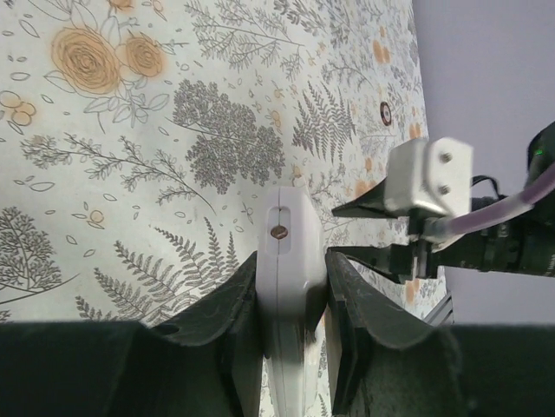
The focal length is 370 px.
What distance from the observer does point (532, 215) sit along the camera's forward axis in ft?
0.788

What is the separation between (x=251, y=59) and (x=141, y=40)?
114 millimetres

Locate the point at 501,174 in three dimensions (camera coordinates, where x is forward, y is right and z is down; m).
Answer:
(0.737, 0.465, -0.071)

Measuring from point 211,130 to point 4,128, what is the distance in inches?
5.39

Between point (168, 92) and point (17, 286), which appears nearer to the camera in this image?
point (17, 286)

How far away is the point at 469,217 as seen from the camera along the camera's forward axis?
0.185 meters

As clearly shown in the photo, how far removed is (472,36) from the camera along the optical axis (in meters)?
0.752

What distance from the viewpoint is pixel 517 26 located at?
2.294ft

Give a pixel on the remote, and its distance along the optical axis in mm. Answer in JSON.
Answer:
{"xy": [288, 252], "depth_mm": 106}

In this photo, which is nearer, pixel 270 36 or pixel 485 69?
pixel 270 36

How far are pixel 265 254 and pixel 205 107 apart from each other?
22.1cm

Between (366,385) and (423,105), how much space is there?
0.825 metres

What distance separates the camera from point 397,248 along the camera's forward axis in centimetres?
25.9

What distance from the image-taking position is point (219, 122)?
1.020 feet

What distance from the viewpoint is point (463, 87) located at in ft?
2.526

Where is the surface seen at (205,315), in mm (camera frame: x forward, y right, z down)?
(84, -16, 24)

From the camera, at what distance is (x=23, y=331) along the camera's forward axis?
0.116 feet

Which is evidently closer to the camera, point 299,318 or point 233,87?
point 299,318
